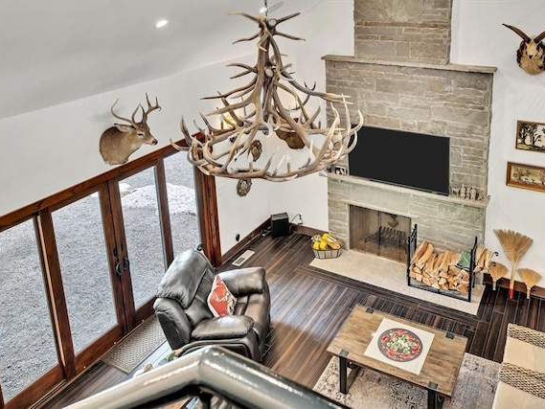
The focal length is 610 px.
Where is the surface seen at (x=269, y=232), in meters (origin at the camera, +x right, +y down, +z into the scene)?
(-0.05, 0.44, 9.60)

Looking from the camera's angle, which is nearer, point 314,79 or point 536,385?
point 536,385

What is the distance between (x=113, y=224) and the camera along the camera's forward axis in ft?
22.2

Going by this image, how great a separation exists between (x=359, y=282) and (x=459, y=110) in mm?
2609

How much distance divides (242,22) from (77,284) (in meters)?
3.39

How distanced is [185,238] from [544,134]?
15.3 ft

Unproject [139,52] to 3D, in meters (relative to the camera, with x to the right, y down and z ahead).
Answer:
(-1.22, -1.39, 5.55)

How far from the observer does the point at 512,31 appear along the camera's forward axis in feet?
22.1

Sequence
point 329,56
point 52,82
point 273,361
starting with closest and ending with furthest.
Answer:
point 52,82 < point 273,361 < point 329,56

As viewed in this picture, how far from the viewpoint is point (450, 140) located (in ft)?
25.0

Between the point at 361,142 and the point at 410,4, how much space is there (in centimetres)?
192

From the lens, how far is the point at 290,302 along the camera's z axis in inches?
311

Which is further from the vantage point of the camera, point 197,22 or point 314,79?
point 314,79

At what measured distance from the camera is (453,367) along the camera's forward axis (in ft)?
19.1

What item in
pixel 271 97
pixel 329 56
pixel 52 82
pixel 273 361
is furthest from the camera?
pixel 329 56

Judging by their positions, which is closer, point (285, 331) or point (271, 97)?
point (271, 97)

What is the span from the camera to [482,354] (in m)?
6.77

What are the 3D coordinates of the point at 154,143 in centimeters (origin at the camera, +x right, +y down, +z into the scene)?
(-126, -65, 648)

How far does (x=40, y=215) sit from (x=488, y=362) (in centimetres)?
493

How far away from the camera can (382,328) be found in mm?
6422

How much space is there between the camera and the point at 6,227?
18.2ft

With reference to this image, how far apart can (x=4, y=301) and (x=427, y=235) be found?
17.5 feet

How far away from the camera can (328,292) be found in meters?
8.10
